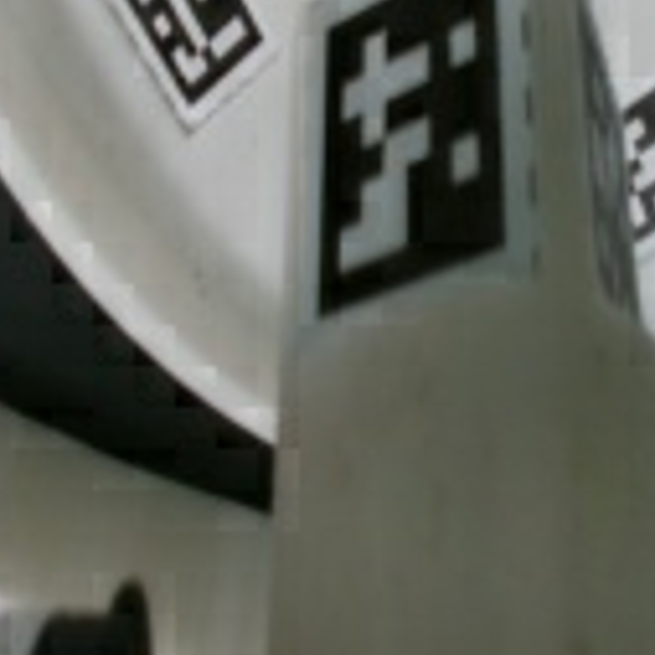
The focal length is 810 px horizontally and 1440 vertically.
The estimated depth of pixel column 647, row 167 from the camera is 0.159m.
Of the two, pixel column 410, row 79 and pixel column 203, row 549, the farther is pixel column 203, row 549.
When pixel column 353, row 12 and pixel column 116, row 255 are compared by distance to the camera, the closer is pixel column 353, row 12.
Given pixel column 270, row 23 and pixel column 353, row 255, the farther one from the lens is pixel column 270, row 23.
